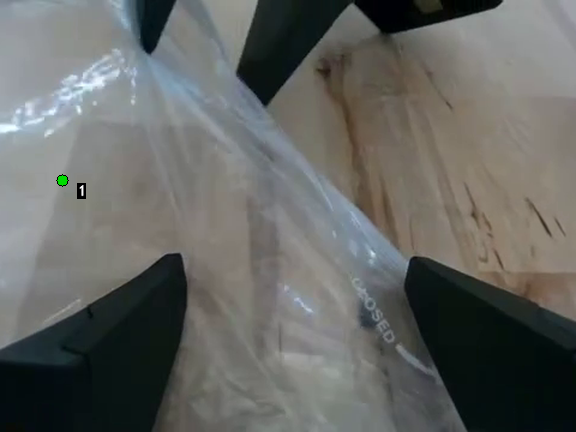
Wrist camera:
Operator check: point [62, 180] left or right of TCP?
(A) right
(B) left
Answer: (B)
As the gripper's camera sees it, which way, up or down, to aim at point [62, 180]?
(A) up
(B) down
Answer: (A)
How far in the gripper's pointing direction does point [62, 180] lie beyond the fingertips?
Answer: 0.8 inches
